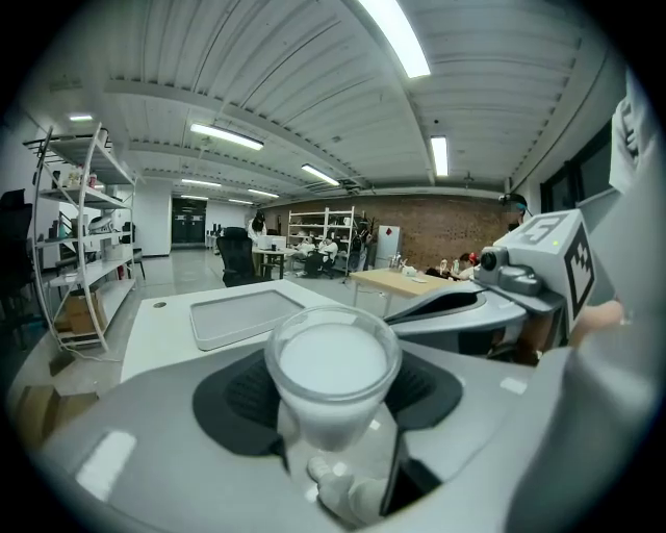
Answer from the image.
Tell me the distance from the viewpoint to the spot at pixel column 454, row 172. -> 194.6 centimetres
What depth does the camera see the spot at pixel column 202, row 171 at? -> 268.5 centimetres
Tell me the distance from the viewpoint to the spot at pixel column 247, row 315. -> 36.4 centimetres
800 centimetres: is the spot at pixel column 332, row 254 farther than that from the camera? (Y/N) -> N
